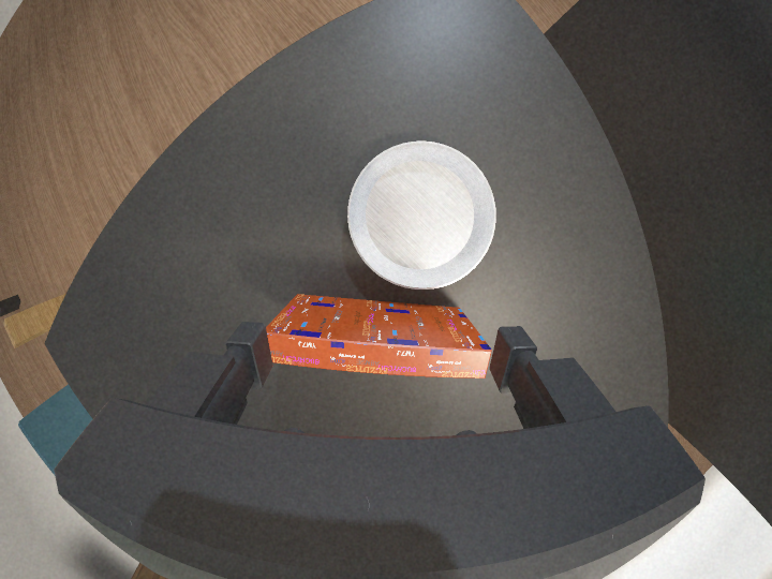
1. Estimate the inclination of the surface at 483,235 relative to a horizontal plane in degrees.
61
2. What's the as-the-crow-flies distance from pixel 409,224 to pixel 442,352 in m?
0.097
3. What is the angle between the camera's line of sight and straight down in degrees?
15
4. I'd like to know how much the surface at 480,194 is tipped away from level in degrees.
59
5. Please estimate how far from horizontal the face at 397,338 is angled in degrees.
90
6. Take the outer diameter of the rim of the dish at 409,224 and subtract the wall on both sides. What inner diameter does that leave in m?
0.097
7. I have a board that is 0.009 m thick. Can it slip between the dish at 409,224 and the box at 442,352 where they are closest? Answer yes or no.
Yes
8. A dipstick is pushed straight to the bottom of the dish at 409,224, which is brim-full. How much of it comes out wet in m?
0.017
